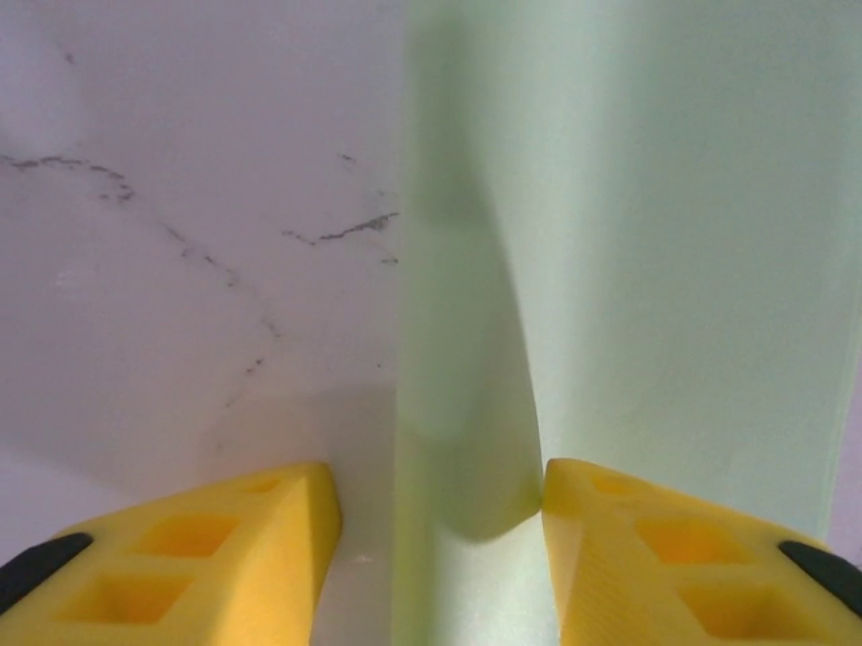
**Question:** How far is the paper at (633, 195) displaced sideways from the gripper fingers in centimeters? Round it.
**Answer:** Right by 3 cm

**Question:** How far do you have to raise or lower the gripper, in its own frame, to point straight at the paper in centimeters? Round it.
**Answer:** Up by 5 cm

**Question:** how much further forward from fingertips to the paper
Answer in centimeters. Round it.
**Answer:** Approximately 2 cm

